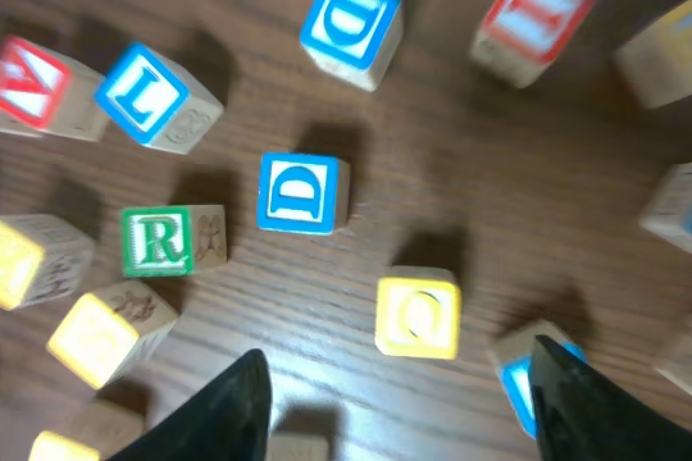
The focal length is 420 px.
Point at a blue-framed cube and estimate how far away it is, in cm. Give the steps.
Pixel: (303, 179)
Edge pixels: (301, 232), (306, 154)
Span in the image = √((306 − 301)² + (232 − 154)²) = 78 px
Actual span ≈ 3.0 cm
Depth = focal length × actual span / span in the image = 420 × 3.0 / 78 = 16.2 cm
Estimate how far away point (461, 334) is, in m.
0.191
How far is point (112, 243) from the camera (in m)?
0.202
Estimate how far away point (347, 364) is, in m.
0.196
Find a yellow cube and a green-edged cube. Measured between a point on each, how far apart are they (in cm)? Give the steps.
Yellow cube: pixel (419, 292), depth ≈ 16.0 cm
Green-edged cube: pixel (174, 236), depth ≈ 16.7 cm
Offset in the image plane ≈ 10.0 cm
Depth offset = 16.7 − 16.0 = 0.7 cm
Total distance = √(offset in the image plane² + depth offset²) = √(10.0² + 0.7²) = 10.0 cm
